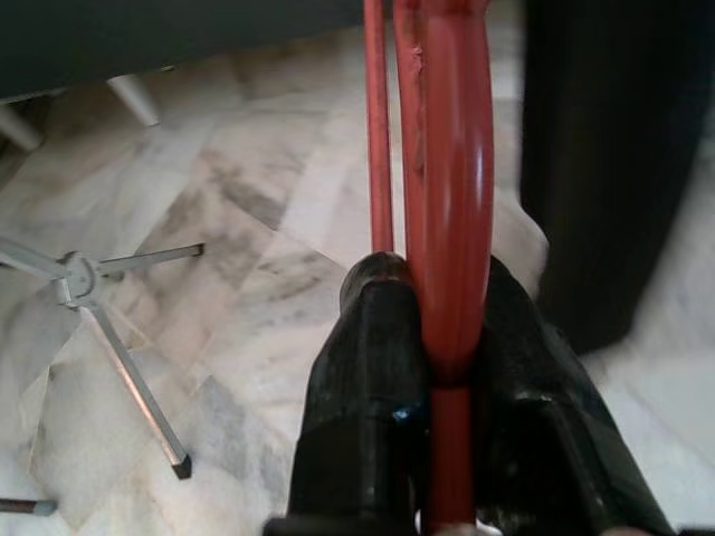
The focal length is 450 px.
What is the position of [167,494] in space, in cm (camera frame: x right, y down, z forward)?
(-33.2, 40.6, 77.8)

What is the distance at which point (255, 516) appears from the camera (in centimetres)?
72.9

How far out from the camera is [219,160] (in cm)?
114.6

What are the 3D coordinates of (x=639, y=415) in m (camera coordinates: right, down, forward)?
(0.427, 0.235, 0.677)

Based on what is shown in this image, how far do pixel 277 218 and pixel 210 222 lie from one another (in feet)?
0.557

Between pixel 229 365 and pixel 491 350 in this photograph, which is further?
pixel 229 365

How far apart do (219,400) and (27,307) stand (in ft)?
1.918

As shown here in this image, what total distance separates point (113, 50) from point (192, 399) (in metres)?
0.754

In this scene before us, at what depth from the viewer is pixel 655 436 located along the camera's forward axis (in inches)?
26.01

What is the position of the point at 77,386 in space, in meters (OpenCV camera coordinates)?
(-0.577, 0.258, 0.919)

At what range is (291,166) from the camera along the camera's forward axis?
42.42 inches

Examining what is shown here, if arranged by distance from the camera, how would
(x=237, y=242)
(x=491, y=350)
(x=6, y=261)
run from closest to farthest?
(x=491, y=350), (x=6, y=261), (x=237, y=242)

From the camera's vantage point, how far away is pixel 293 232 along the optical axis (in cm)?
98.2

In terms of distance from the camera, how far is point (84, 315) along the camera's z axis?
66.2 centimetres

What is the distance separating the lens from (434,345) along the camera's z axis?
2.41 inches

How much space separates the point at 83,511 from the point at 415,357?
991mm

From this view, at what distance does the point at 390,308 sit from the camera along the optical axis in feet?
0.210

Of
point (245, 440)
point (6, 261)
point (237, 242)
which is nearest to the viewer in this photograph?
point (6, 261)

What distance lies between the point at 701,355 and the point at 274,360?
71.4 cm

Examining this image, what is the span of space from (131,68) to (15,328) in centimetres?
65.4

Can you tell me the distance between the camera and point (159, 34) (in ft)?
3.041

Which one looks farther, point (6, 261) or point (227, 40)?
point (227, 40)

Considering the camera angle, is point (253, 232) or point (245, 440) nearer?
point (245, 440)
